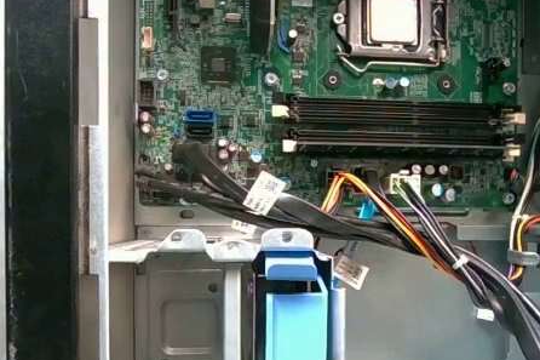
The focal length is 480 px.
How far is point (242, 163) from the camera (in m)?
0.294
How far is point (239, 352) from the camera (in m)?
0.160
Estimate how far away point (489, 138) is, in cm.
30.4
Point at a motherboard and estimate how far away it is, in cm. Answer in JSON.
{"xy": [315, 55], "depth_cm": 29.9}
